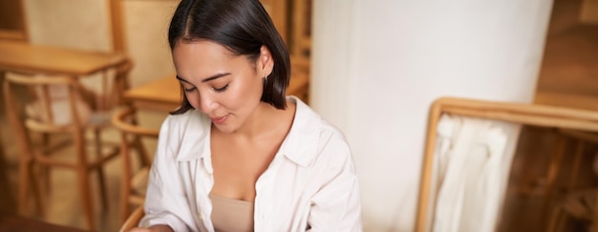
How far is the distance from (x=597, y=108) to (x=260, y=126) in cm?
93

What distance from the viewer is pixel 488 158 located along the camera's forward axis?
1237mm

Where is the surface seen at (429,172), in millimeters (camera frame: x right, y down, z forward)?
(358, 155, 1305)

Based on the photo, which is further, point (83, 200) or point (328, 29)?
point (83, 200)

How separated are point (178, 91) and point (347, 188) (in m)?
1.31

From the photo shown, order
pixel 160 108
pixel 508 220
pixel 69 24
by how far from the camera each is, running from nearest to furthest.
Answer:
pixel 160 108 < pixel 508 220 < pixel 69 24

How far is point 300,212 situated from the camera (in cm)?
108

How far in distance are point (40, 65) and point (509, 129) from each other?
2234mm

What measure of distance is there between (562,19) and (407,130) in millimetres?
1494

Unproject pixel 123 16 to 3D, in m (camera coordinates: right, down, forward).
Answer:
(-1.33, -0.75, 3.60)

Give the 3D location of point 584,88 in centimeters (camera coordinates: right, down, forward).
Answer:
(142, -14, 236)

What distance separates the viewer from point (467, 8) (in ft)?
3.89

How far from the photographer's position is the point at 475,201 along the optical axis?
1.28 metres

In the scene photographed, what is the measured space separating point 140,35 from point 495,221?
302 centimetres

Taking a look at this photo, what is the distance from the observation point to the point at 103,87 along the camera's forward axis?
2.80 meters

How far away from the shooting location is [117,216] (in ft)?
8.31

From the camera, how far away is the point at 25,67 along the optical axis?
2.44 meters

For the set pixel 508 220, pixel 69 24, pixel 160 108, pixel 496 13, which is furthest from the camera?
pixel 69 24

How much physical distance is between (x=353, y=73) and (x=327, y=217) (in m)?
0.46

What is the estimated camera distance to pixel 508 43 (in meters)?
1.20

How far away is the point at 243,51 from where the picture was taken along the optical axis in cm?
90

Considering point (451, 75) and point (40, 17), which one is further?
point (40, 17)
